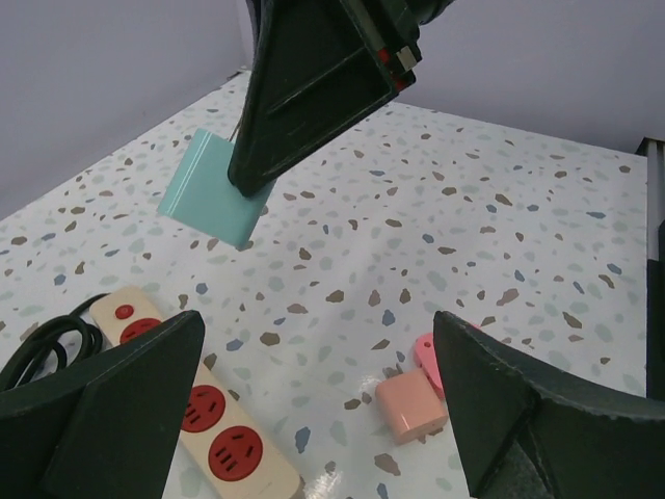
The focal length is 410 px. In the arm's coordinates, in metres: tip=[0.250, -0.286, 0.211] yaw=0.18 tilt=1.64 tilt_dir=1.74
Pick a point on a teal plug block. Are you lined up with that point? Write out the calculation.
Teal plug block: pixel (202, 198)
Where the gripper would land, going straight down: (338, 487)
Error right in the picture ≈ -0.051 m
Error up in the picture ≈ 0.055 m
Picture right, in the arm's axes = (cos(yaw), sin(yaw)) = (cos(0.18), sin(0.18)) = (0.984, 0.179)
Picture up, in the arm's axes = (-sin(yaw), cos(yaw)) = (-0.179, 0.984)
Move = error right * picture right + error up * picture up = -0.051 * (0.984, 0.179) + 0.055 * (-0.179, 0.984) = (-0.060, 0.045) m
New position = tip + move = (0.250, -0.286) + (-0.060, 0.045) = (0.190, -0.241) m
Distance to move = sqrt((-0.060)^2 + 0.045^2) = 0.075 m
Lined up (within 0.02 m)? 0.075 >= 0.02, so no
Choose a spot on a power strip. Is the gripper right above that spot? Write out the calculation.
Power strip: pixel (243, 465)
Where the gripper would land, going straight down: (338, 487)
Error right in the picture ≈ -0.063 m
Error up in the picture ≈ 0.005 m
Picture right, in the arm's axes = (cos(yaw), sin(yaw)) = (cos(0.18), sin(0.18)) = (0.984, 0.179)
Picture up, in the arm's axes = (-sin(yaw), cos(yaw)) = (-0.179, 0.984)
Move = error right * picture right + error up * picture up = -0.063 * (0.984, 0.179) + 0.005 * (-0.179, 0.984) = (-0.063, -0.006) m
New position = tip + move = (0.250, -0.286) + (-0.063, -0.006) = (0.187, -0.292) m
Distance to move = sqrt((-0.063)^2 + (-0.006)^2) = 0.063 m
Lined up (within 0.02 m)? 0.063 >= 0.02, so no
